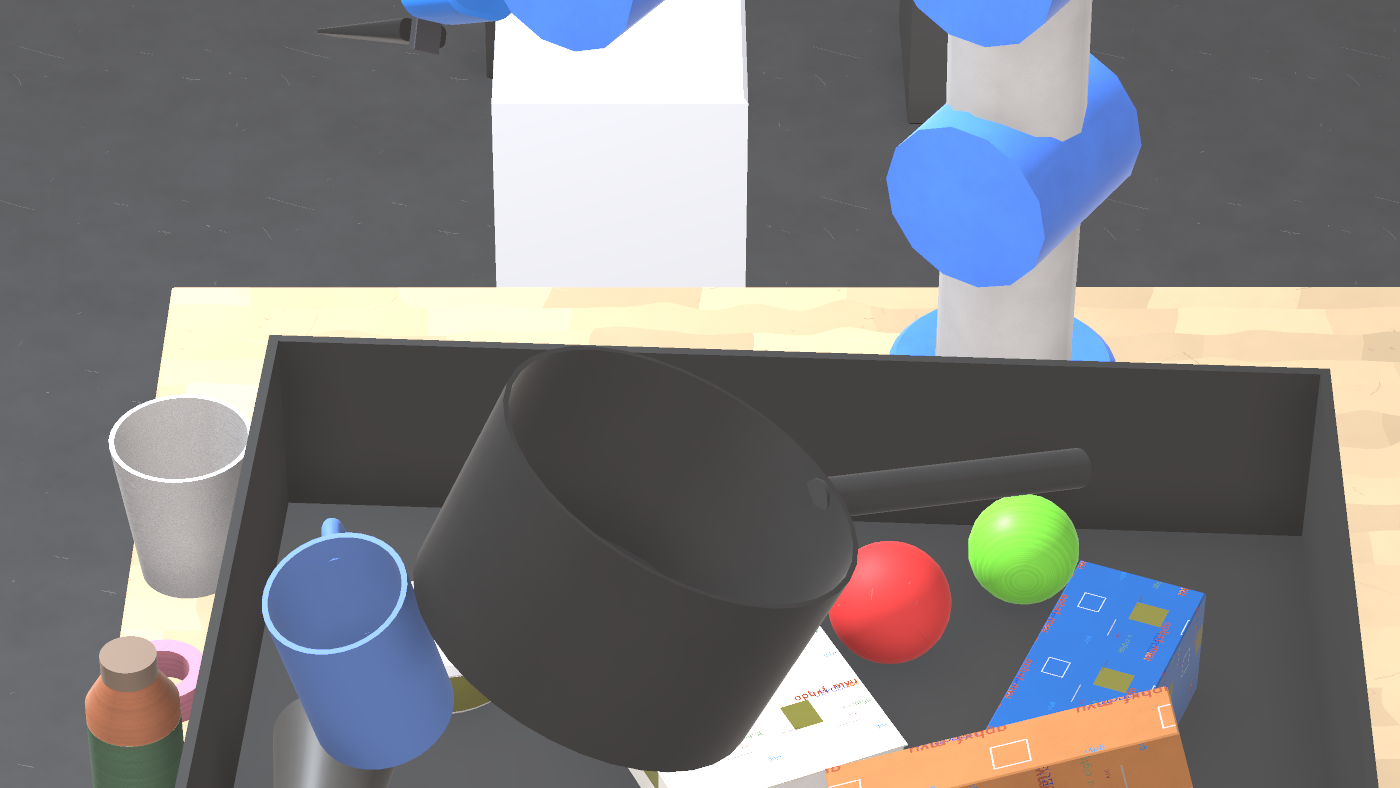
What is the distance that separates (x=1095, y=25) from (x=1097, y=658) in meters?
2.123

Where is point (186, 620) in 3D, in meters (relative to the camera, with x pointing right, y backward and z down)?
(-0.290, -2.466, 0.128)

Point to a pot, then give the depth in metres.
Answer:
(678, 514), 2.324 metres

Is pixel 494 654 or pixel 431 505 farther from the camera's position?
pixel 431 505

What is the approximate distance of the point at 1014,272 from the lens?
8.160 ft

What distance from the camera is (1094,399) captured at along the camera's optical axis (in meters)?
2.475

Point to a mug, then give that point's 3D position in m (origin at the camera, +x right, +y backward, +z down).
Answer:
(370,678), at (-0.166, -2.207, 0.144)

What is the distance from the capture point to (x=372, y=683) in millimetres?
2211

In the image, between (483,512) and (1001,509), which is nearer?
(483,512)

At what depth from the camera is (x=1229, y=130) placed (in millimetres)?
4236

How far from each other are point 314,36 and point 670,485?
2114 mm

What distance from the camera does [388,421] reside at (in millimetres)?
2508

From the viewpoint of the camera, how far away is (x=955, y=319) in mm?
2559

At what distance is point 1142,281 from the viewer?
403.5 centimetres

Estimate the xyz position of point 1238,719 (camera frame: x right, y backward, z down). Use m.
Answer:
(0.296, -2.400, 0.179)

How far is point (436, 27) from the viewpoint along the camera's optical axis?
2.671 meters

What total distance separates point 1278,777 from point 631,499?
0.382m

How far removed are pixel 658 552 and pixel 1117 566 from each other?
0.312 meters

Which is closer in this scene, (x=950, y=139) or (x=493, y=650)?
(x=493, y=650)
